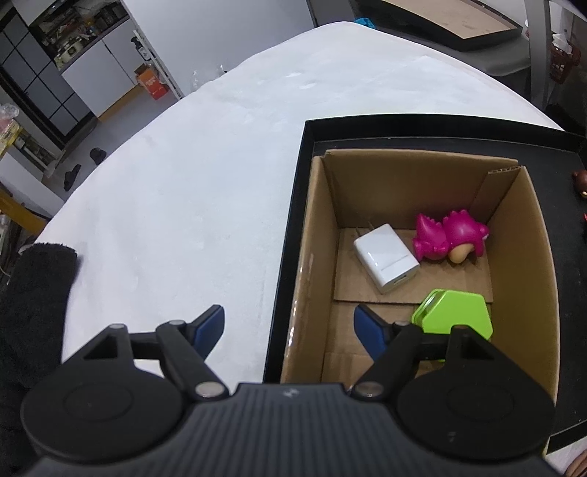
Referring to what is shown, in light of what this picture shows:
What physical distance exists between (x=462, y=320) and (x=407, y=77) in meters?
0.378

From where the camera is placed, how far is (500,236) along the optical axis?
0.538 feet

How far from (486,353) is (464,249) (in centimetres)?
13.2

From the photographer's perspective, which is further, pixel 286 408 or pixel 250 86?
pixel 250 86

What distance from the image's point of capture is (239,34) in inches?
43.54

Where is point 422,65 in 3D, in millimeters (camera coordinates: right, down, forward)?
(222, -298, 345)

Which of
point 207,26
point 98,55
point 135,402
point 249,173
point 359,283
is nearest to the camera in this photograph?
point 135,402

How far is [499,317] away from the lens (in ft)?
0.512

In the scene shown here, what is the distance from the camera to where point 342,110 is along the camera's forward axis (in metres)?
0.341

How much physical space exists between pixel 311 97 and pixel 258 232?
9.42 inches

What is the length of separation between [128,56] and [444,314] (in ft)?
8.780

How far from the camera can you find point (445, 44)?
38.8 cm

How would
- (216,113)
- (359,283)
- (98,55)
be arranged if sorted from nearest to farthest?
(359,283), (216,113), (98,55)

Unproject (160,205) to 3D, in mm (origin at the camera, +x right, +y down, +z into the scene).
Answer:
(-188, -56, 362)

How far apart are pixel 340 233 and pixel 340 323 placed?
0.262 feet

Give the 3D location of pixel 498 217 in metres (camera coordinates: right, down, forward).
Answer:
(0.163, -0.021, 0.167)

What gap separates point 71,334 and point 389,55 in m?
0.716

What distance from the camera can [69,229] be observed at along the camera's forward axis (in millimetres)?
444

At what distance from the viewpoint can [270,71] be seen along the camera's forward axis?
0.454m

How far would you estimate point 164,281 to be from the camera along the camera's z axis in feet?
0.969

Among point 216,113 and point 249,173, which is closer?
point 249,173

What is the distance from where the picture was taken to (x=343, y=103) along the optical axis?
348 mm
